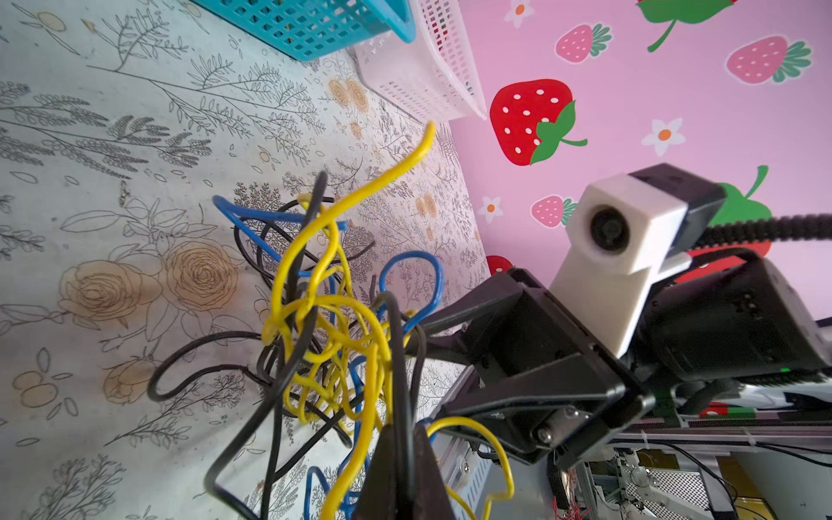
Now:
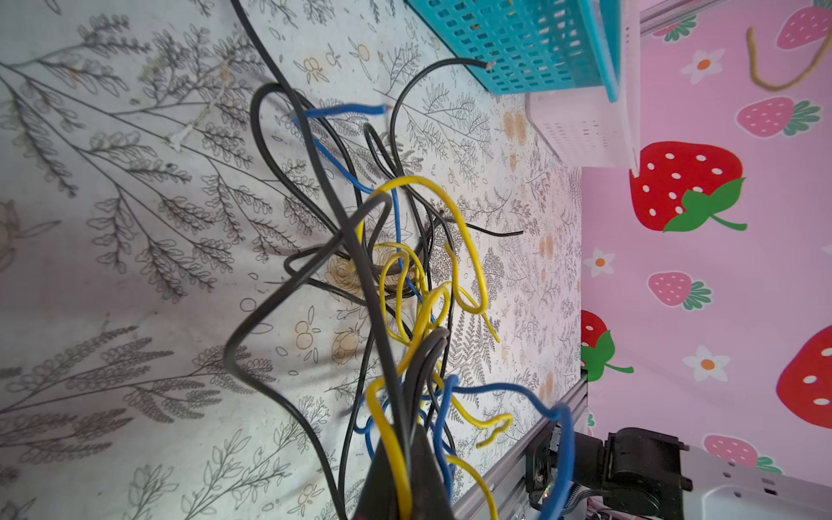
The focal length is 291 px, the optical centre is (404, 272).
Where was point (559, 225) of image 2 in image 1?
[436, 183]
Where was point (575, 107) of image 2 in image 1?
[397, 61]
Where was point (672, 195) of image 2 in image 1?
[528, 130]
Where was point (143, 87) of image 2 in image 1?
out of view
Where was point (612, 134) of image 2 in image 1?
[440, 80]
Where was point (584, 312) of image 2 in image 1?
[490, 257]
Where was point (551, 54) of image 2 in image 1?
[320, 0]
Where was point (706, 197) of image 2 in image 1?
[553, 125]
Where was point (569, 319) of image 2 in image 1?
[473, 268]
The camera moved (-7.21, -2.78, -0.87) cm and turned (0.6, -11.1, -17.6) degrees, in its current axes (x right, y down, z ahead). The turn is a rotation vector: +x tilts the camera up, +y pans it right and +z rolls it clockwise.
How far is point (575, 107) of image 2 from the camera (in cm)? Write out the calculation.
Match in image 1: (397, 61)
Lens distortion: small, but non-square pixels can throw off triangulation
Depth ~ 33.1 cm
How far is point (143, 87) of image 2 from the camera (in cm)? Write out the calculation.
Match in image 1: out of view, so can't triangulate
Depth ~ 10.0 cm
